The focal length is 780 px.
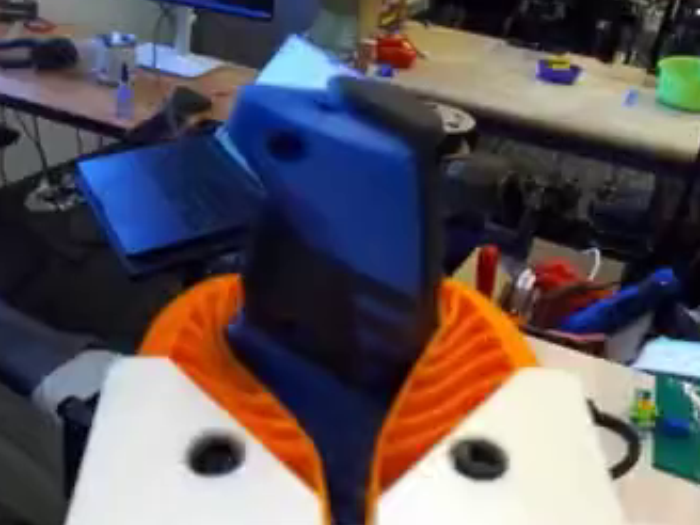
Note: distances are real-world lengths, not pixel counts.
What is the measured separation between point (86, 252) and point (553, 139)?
156.4 centimetres

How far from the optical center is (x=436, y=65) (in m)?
2.407

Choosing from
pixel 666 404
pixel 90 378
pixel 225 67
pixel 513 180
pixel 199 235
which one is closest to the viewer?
pixel 90 378

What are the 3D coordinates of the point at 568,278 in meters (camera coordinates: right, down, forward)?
(0.324, 0.023, 1.174)

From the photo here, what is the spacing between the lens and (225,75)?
197.8 cm

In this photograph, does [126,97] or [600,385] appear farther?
[126,97]

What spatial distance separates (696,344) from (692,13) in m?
2.127

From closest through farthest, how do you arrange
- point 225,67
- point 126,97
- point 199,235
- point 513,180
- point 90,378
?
point 90,378, point 199,235, point 126,97, point 225,67, point 513,180

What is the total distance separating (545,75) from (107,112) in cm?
138.6

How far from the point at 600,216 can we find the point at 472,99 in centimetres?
91.8

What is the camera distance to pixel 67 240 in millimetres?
2678

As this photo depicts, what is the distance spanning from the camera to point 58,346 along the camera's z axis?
1.447 feet

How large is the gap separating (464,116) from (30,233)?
104.3 cm

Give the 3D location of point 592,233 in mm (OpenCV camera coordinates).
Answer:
(850, -103, 2778)

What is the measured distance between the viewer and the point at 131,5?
3.025 m

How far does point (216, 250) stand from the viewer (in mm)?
1009

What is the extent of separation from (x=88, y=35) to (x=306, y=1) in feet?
2.291

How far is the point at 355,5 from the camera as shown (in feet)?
7.579

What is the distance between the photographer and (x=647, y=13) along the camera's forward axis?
4.941m

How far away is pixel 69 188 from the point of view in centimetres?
300.8

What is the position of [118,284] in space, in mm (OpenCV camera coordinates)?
(-743, 71, 2481)

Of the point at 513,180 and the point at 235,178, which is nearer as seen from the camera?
the point at 235,178

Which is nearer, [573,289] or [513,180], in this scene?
[573,289]
